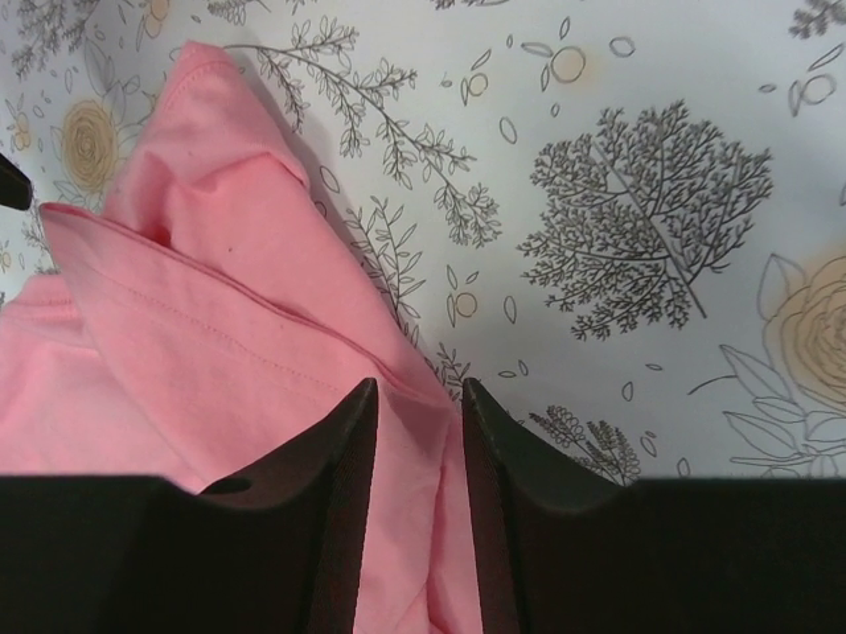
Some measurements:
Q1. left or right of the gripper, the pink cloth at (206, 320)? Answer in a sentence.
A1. I'm going with left.

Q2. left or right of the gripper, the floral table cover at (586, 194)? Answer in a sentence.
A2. I'm going with right.

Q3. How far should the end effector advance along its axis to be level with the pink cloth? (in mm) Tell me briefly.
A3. 35 millimeters or so.

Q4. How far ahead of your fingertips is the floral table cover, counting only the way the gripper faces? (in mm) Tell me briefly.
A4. Around 36 millimeters forward.

